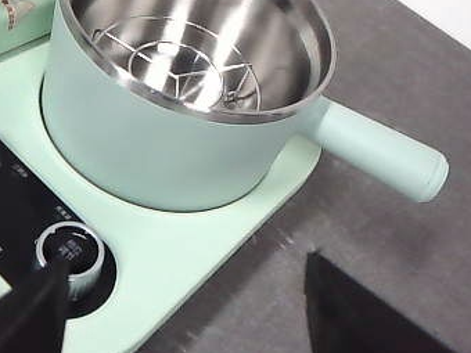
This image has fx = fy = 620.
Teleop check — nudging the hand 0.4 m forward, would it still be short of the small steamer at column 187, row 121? no
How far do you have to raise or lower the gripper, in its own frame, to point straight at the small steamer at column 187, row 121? 0.032 m down
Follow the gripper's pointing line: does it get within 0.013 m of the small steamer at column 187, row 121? no
